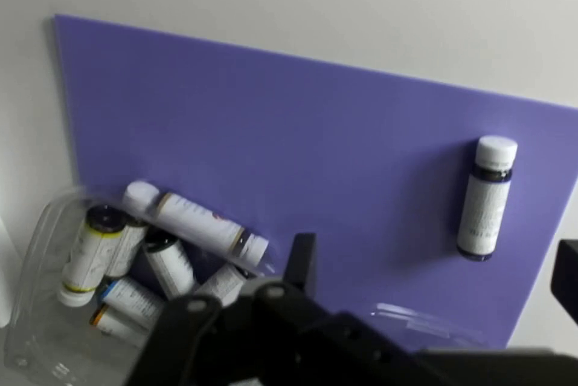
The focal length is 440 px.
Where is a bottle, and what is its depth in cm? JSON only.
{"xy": [495, 149], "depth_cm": 24.7}
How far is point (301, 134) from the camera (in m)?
0.277
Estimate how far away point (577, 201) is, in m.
0.285
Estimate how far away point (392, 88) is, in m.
0.259
